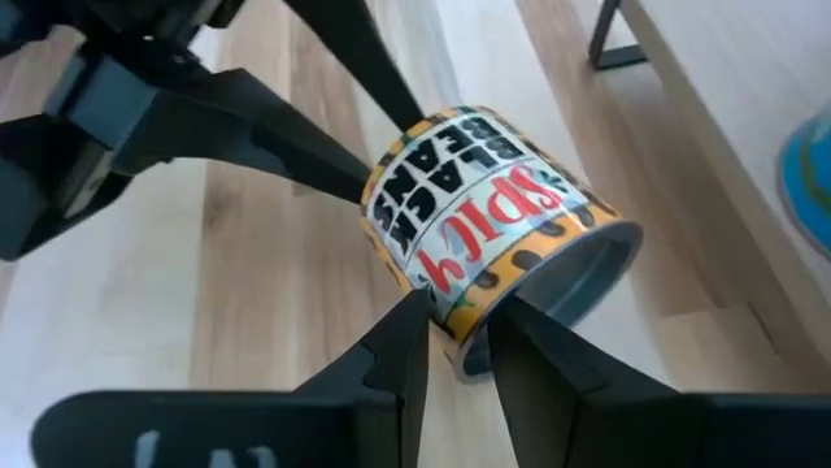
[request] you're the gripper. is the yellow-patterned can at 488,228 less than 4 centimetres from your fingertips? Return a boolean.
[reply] True
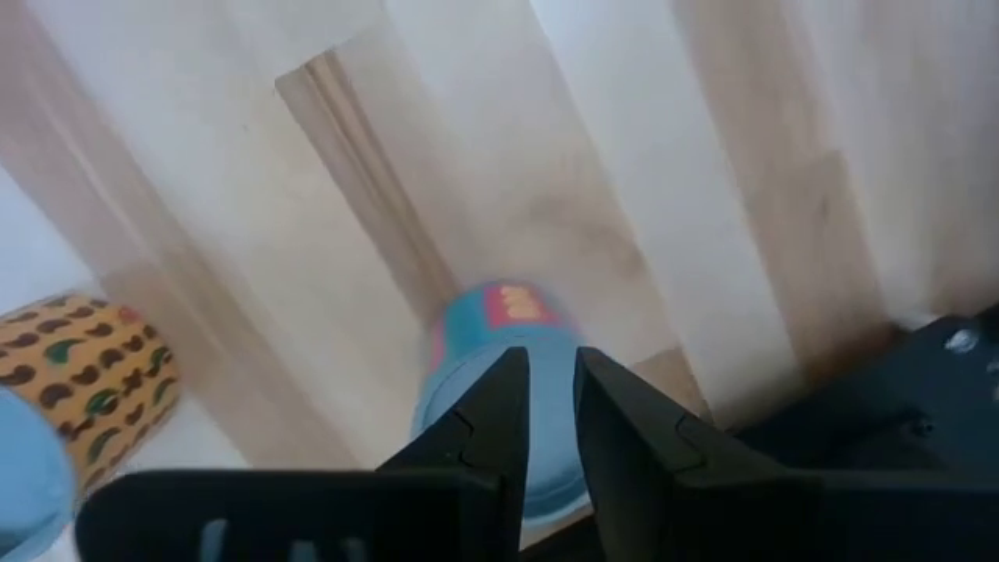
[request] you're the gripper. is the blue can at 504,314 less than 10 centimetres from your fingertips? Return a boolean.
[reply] True
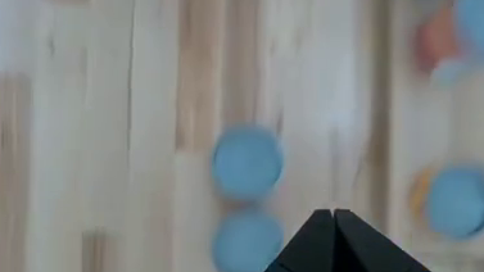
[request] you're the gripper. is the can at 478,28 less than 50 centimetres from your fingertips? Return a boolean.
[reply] True
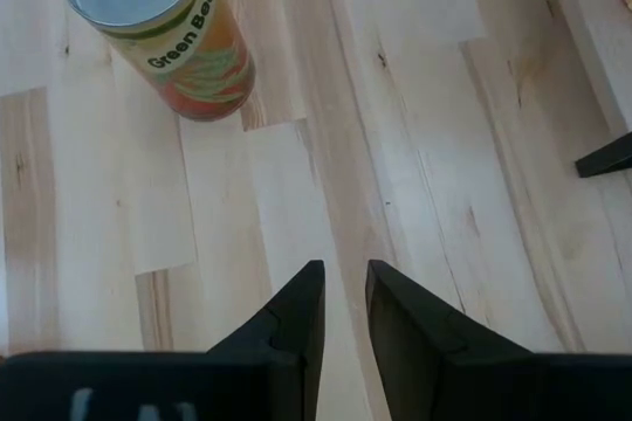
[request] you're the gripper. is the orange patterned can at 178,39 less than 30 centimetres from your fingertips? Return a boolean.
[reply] True
